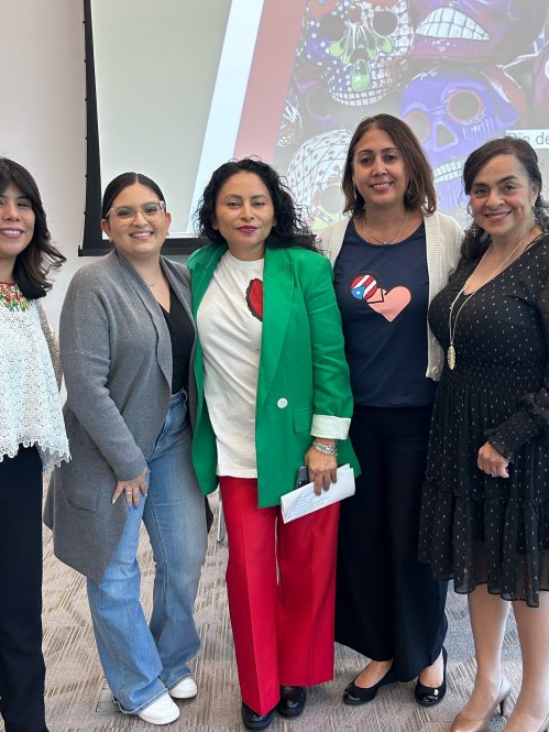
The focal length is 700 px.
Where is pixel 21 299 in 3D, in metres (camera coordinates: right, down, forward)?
(-0.59, -0.16, 1.62)

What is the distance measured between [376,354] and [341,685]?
1.06m

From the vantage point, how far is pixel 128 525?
186cm

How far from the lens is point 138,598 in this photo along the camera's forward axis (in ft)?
6.20

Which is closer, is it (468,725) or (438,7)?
(468,725)

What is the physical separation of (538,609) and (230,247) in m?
1.22

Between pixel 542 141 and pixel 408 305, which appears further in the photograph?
pixel 542 141

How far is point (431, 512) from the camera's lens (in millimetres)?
1847

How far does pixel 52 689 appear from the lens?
85.0 inches

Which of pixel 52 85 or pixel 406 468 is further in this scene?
pixel 52 85

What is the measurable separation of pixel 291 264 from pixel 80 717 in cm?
143

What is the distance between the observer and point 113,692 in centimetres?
200

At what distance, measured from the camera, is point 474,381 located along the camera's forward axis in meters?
1.74

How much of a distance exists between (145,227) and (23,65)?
9.45 ft

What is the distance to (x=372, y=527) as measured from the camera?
78.6 inches

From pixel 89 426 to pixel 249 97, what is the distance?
2810 mm

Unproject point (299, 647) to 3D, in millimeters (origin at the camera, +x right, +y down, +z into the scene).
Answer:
(71, 800, 1999)

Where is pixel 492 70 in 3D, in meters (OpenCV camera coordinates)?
(1.22, -1.66, 3.95)

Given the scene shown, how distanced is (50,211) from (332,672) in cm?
315

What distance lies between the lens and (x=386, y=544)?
2.01 metres

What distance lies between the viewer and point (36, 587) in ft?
5.67
